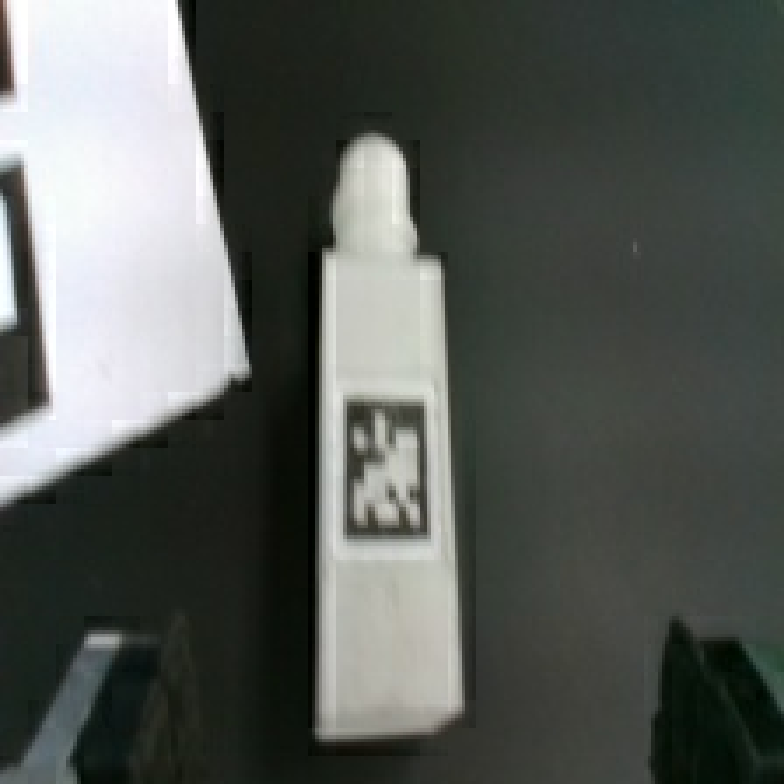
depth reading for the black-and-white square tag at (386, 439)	5 inches
